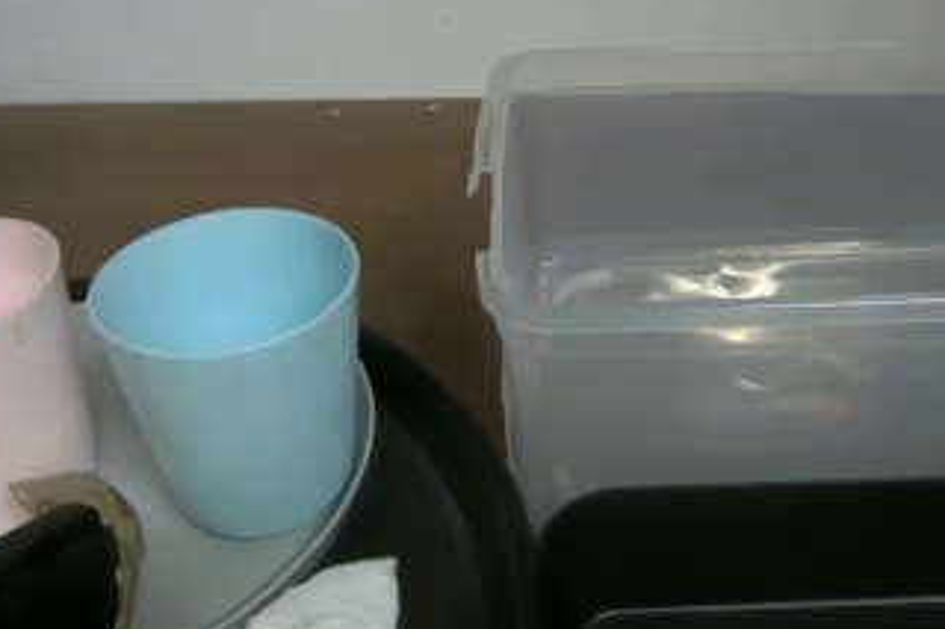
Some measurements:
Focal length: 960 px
### To put the light-blue cup at the image centre by turning the camera, should the camera turn left or right?
Options: right | left
left

### Is the strip of image to the left of the light-blue cup wider than the strip to its right?
Options: no | yes
no

